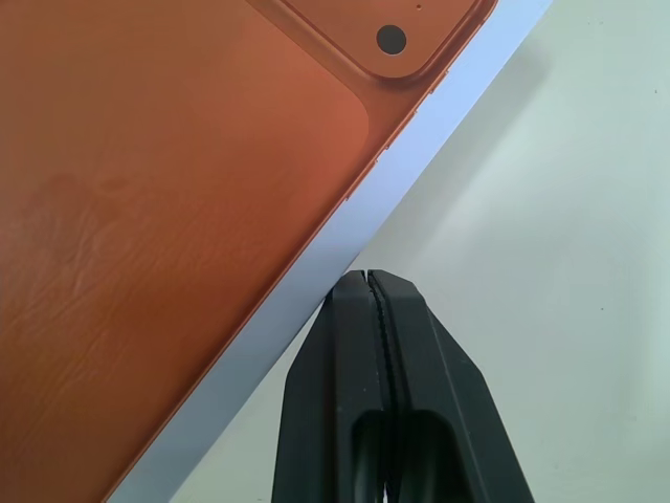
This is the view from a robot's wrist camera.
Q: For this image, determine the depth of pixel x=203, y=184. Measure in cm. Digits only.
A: 9.3
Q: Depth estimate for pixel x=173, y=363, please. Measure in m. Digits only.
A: 0.088
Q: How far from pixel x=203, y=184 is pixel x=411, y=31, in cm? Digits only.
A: 6.2
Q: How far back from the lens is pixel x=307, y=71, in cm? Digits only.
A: 9.8
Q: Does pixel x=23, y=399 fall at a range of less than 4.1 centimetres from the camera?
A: No
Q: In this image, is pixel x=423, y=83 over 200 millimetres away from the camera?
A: No
